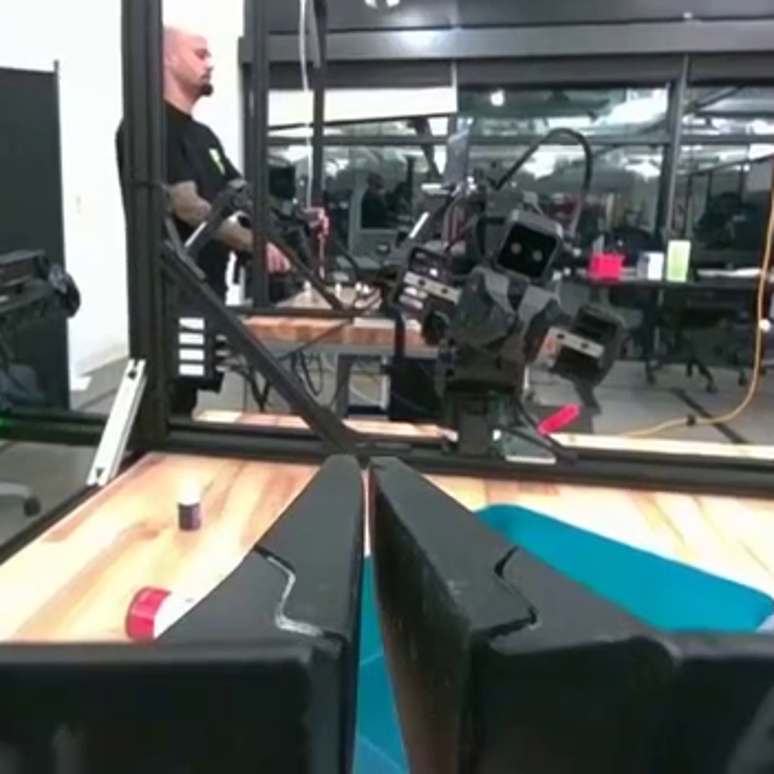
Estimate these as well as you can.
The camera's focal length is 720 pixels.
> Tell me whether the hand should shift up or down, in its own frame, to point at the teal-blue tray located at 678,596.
The gripper should go down.
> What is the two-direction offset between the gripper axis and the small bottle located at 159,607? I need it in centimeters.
Move 10.2 centimeters left and 23.0 centimeters down.
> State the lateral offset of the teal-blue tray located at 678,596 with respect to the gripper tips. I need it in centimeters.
Something like 21.0 centimeters right.
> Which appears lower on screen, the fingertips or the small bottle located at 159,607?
The small bottle located at 159,607 is lower in the photo.
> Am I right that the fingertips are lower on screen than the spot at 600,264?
Yes.
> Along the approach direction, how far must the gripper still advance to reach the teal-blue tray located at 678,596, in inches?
Estimated 10.2 inches.
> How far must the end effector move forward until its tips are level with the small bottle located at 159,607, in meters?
0.263 meters from the fingertips.
